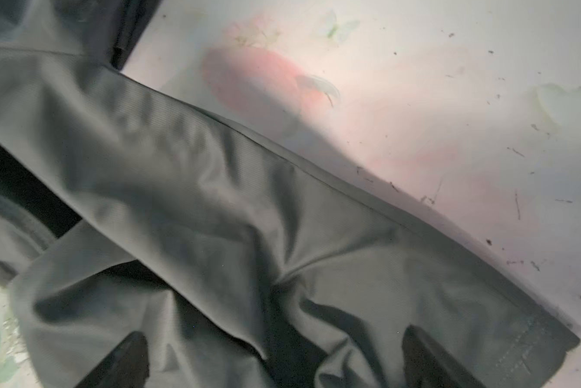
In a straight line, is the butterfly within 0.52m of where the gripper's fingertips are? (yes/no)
Yes.
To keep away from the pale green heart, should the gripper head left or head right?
Left.
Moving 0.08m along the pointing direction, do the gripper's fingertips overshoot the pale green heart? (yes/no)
No.
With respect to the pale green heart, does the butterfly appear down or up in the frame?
Up.
